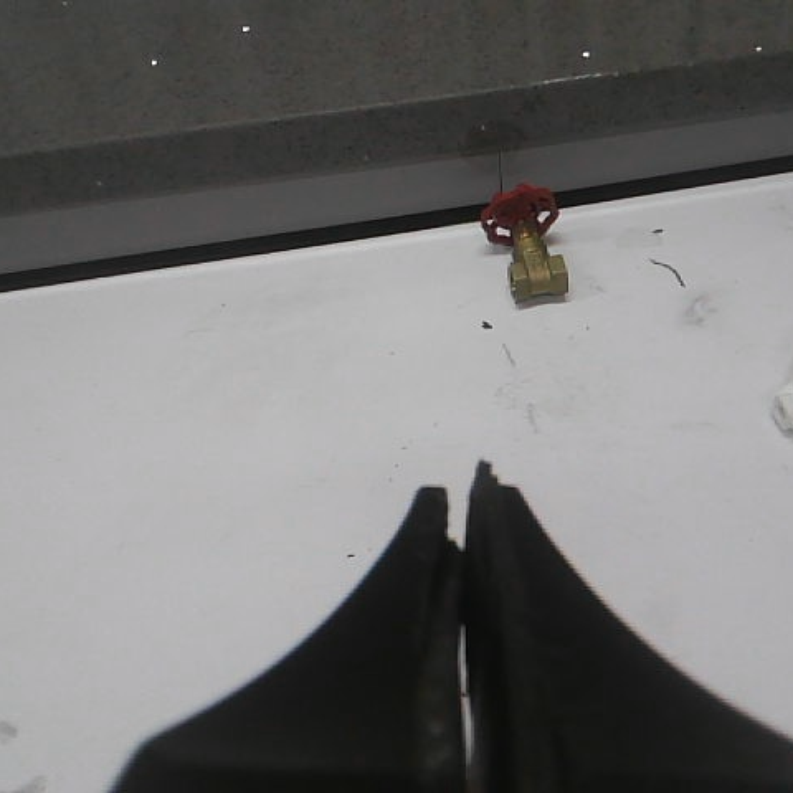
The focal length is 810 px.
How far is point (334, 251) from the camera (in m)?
0.56
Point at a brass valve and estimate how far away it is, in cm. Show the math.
Pixel: (527, 210)
Endpoints: (515, 188), (533, 298)
Size in the image = √((533 - 515)² + (298 - 188)²) = 111 px
Physical size ≈ 7.2 cm
Distance = focal length × physical size / size in the image = 810 × 7.2 / 111 = 52.5 cm
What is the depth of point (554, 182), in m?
0.57
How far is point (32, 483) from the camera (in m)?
0.42
